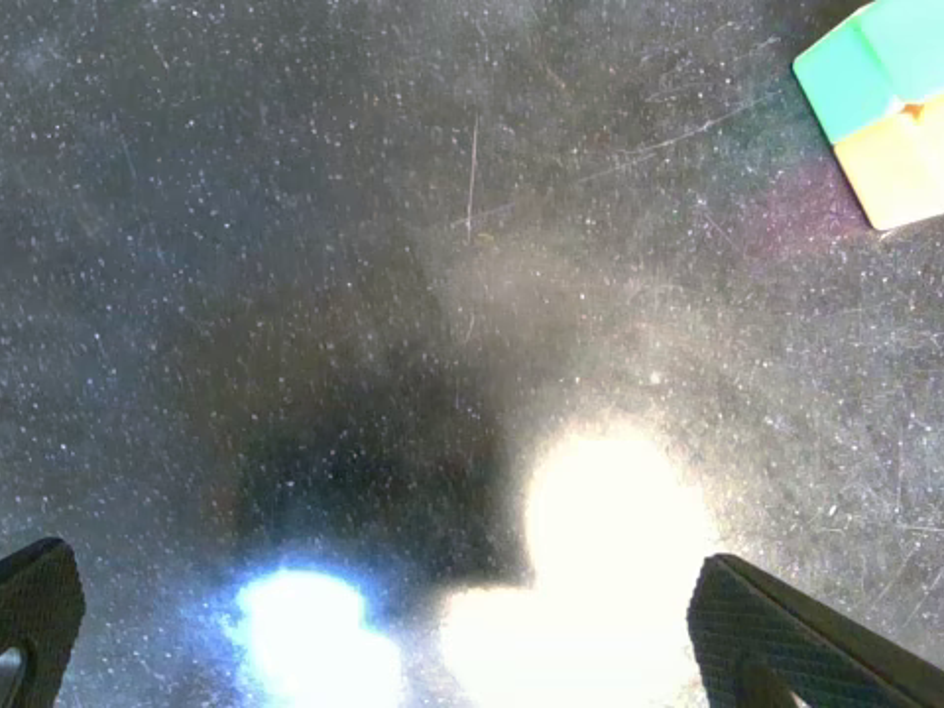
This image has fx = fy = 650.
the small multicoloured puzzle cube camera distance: 14.0cm
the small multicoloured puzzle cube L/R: Right
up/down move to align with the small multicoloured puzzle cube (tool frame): 6.2cm up
